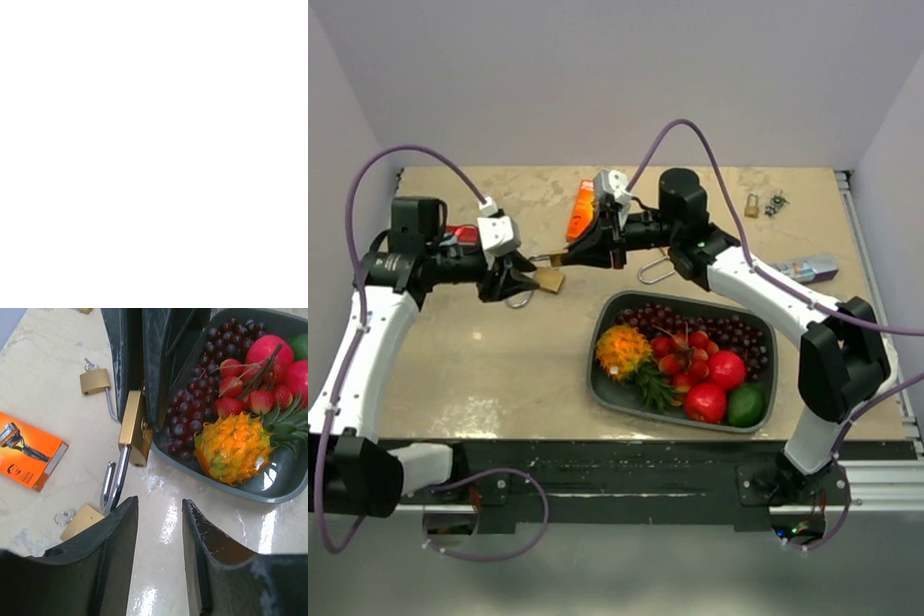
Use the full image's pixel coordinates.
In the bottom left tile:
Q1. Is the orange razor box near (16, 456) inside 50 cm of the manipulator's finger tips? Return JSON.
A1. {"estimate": true}

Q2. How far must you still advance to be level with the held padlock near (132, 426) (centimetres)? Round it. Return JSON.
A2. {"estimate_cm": 2}

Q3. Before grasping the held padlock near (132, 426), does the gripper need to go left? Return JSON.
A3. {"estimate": true}

